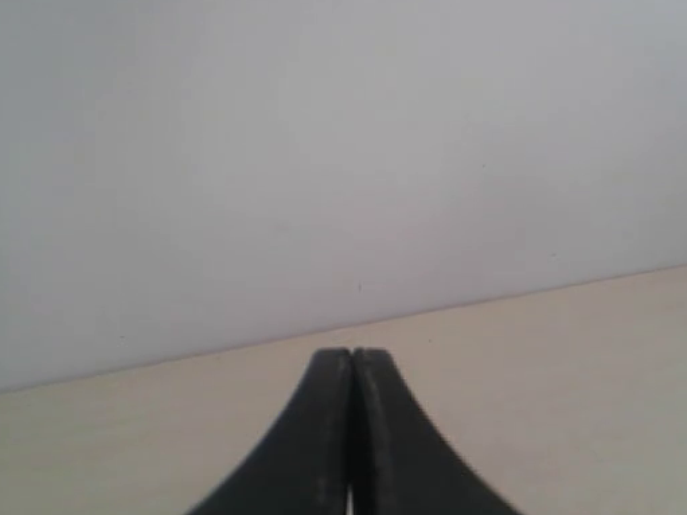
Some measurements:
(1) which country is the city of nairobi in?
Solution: nairobi is in kenya.
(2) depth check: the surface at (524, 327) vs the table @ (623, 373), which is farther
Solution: surface at (524, 327)
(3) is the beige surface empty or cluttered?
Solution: it's empty, with nothing sitting on it.
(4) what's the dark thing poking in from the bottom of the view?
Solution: it looks like the robot's own gripper.
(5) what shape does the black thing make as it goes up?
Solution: it narrows toward the top, roughly like a triangle with a blunt tip.
